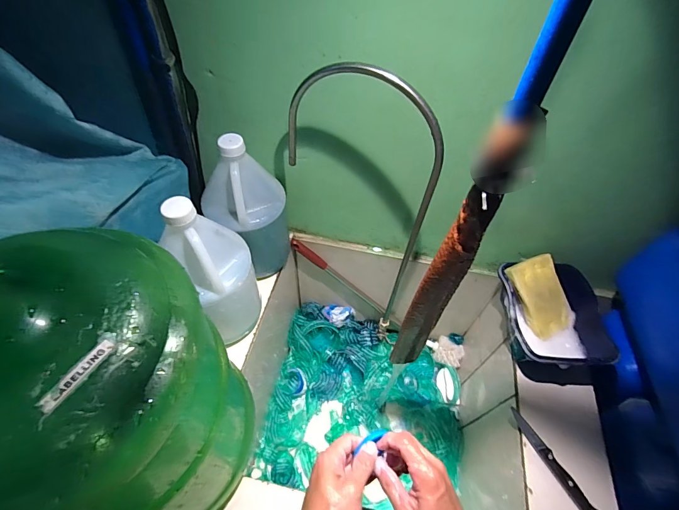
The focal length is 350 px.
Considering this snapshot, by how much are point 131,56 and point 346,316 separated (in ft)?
2.37

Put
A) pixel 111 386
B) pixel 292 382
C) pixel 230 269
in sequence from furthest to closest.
pixel 292 382 → pixel 230 269 → pixel 111 386

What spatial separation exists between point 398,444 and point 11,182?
0.50m

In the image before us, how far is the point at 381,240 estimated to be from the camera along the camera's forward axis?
0.78m

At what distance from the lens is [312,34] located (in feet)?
1.61

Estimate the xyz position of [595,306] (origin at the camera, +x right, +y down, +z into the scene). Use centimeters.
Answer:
(45.6, 9.3, 63.0)

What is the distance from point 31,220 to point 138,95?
0.35 metres

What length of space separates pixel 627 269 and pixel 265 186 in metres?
0.66

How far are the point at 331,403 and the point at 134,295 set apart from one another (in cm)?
77.1

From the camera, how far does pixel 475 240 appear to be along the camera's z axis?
37.3 cm

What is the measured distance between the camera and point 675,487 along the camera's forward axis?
49.6 centimetres

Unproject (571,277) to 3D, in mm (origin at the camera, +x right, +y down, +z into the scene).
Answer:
(440, 42, 671)

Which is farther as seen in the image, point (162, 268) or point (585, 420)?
point (585, 420)

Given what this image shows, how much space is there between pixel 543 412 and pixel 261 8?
2.532 ft

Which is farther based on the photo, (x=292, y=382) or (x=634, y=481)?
(x=292, y=382)

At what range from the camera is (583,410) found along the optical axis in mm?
608

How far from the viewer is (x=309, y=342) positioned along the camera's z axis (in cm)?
98.5

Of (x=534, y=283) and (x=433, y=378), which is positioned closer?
(x=534, y=283)

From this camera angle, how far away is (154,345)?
25.9 centimetres

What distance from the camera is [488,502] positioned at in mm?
794

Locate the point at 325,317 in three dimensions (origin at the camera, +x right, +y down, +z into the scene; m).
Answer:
(-0.037, 0.174, 0.980)

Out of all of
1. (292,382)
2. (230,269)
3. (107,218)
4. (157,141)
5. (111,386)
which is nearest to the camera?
(111,386)

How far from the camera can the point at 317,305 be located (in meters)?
1.00
